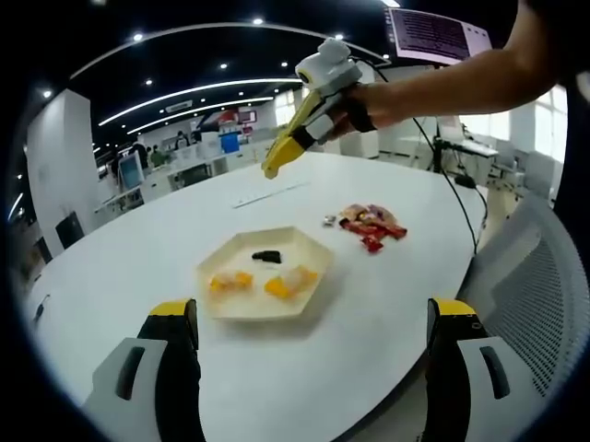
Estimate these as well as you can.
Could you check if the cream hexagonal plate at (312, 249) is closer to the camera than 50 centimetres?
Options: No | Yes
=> Yes
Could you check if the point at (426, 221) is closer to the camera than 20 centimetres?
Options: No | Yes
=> No
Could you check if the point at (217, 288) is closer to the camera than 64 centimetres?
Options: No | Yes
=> Yes
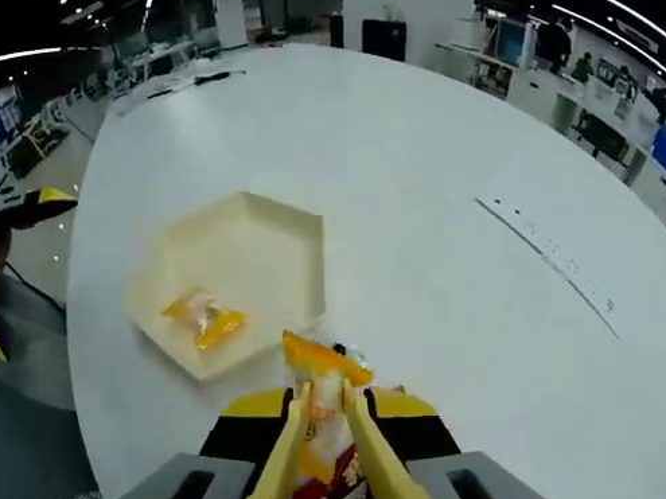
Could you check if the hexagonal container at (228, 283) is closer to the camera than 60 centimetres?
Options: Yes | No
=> Yes
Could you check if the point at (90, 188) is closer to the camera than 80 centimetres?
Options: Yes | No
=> Yes
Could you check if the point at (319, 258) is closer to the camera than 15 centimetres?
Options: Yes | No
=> No
